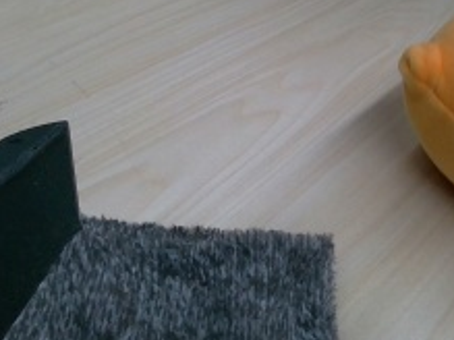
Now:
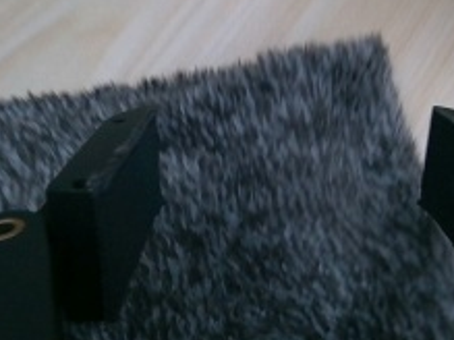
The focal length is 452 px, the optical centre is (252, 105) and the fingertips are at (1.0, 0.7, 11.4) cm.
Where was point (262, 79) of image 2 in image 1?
[245, 246]
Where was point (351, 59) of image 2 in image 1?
[304, 247]
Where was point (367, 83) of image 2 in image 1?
[312, 266]
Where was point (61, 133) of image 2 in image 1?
[115, 249]
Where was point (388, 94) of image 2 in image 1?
[325, 277]
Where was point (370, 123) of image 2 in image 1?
[308, 293]
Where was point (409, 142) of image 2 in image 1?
[331, 314]
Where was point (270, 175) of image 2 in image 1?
[231, 311]
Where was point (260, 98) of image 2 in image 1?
[241, 258]
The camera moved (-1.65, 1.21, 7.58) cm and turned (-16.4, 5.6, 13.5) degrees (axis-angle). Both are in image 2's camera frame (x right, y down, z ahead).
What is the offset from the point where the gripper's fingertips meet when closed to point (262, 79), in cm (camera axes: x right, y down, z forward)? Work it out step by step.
In image 1: (245, 246)
Lens distortion: small
With the camera's turn undone = (245, 246) rotated by (16.4, -5.6, -13.5) degrees = (219, 117)
Parallax in x = 219 - 262 = -43 px
Pixels from centre = 219 - 252 = -33 px
Depth = (focal length * move right - pixels from centre * move ahead) / parallax = (452 * (-1.65) - (-33) * 7.58) / (-43) = (-745.8 - (-250.14)) / (-43) = -495.66 / (-43) = 11.5 cm
Right of the camera = (x - centre x) * depth / focal length = (262 - 252) * 11.5 / 452 = 0.3 cm
Down from the camera = (y - centre y) * depth / focal length = (79 - 105) * 11.5 / 452 = -0.7 cm
Offset = (right, down, depth) - fingertips = (0.3, -0.7, 11.5) - (1.0, 0.7, 11.4) = (-0.7, -1.4, 0.1) cm
Is that point where the fingertips would close? maybe
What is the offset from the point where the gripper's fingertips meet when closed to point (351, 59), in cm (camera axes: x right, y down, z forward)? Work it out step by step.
In image 1: (304, 247)
Lens distortion: small
With the camera's turn undone = (304, 247) rotated by (16.4, -5.6, -13.5) degrees = (274, 104)
Parallax in x = 274 - 351 = -77 px
Pixels from centre = 274 - 252 = 22 px
Depth = (focal length * move right - pixels from centre * move ahead) / parallax = (452 * (-1.65) - 22 * 7.58) / (-77) = (-745.8 - 166.76) / (-77) = -912.56 / (-77) = 11.9 cm
Right of the camera = (x - centre x) * depth / focal length = (351 - 252) * 11.9 / 452 = 2.6 cm
Down from the camera = (y - centre y) * depth / focal length = (59 - 105) * 11.9 / 452 = -1.2 cm
Offset = (right, down, depth) - fingertips = (2.6, -1.2, 11.9) - (1.0, 0.7, 11.4) = (1.6, -1.9, 0.5) cm
Is that point where the fingertips would close? maybe
